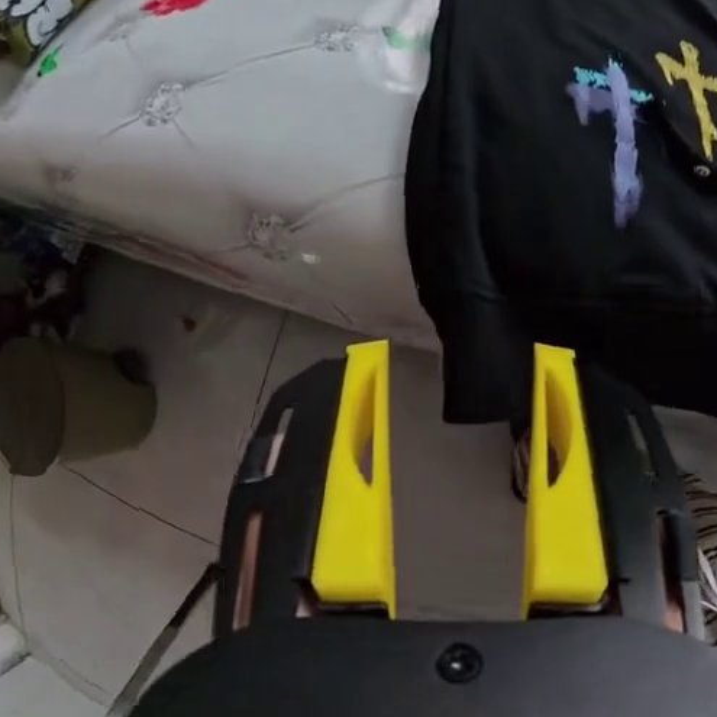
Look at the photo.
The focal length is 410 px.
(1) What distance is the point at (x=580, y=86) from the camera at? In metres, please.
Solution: 0.182 metres.
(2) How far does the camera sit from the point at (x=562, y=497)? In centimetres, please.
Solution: 7.0 centimetres.
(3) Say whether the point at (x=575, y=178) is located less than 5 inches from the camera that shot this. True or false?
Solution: False.
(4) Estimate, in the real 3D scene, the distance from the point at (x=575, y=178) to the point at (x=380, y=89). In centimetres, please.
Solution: 11.9 centimetres.
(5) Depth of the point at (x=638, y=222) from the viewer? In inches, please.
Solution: 6.5 inches.
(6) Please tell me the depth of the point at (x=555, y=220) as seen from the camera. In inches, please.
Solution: 7.0 inches.
